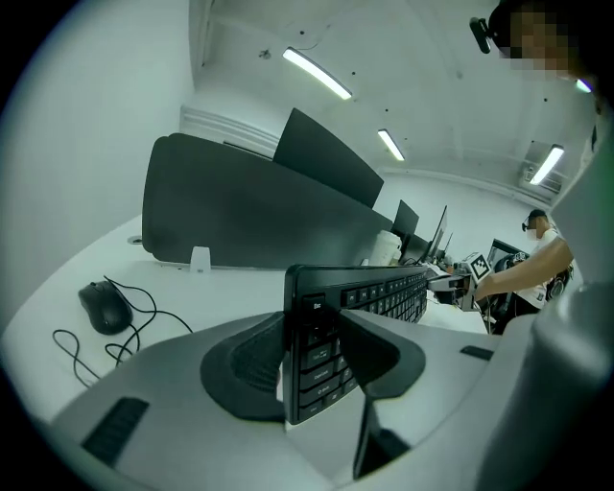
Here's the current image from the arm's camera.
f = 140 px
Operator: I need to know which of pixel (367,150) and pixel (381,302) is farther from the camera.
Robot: pixel (367,150)
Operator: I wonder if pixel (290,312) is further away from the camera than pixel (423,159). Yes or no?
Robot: No.
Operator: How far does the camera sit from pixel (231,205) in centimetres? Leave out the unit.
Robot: 26
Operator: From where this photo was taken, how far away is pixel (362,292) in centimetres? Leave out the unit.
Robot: 11
